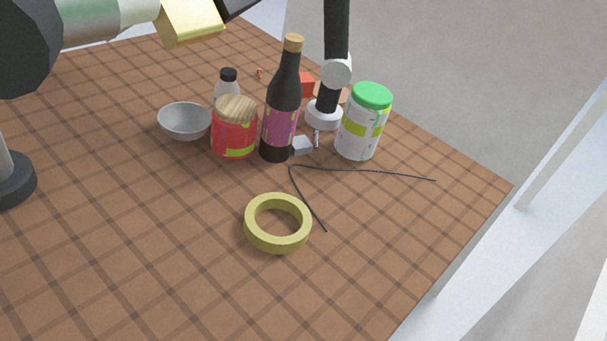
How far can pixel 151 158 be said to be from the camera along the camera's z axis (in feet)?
2.294

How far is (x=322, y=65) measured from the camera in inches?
30.40

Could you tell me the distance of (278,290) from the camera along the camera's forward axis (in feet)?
1.836

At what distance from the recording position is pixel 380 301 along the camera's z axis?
0.576 metres

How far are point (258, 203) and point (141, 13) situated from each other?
0.357 metres

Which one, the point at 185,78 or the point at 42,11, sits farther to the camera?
the point at 185,78

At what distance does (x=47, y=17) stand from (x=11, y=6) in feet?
0.084

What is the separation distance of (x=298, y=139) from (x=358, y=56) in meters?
0.555

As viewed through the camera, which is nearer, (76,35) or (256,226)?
(76,35)

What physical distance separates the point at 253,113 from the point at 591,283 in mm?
512

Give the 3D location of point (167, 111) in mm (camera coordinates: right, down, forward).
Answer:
(-251, -108, 756)

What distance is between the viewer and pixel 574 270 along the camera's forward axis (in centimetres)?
52.9

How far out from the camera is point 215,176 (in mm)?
696

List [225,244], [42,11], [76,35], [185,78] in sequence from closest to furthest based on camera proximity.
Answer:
[42,11]
[76,35]
[225,244]
[185,78]

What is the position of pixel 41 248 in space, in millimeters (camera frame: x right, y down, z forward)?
(-346, 104, 541)

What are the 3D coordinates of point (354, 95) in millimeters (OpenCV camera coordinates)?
(90, -133, 718)

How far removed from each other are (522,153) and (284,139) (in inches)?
25.60

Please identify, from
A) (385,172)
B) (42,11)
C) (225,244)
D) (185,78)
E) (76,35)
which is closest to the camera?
(42,11)

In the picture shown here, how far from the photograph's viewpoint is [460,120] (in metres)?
1.091

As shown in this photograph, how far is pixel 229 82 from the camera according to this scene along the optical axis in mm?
721

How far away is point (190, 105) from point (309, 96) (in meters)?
0.281

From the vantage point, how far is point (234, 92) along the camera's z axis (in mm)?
734

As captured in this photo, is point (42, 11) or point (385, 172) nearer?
point (42, 11)
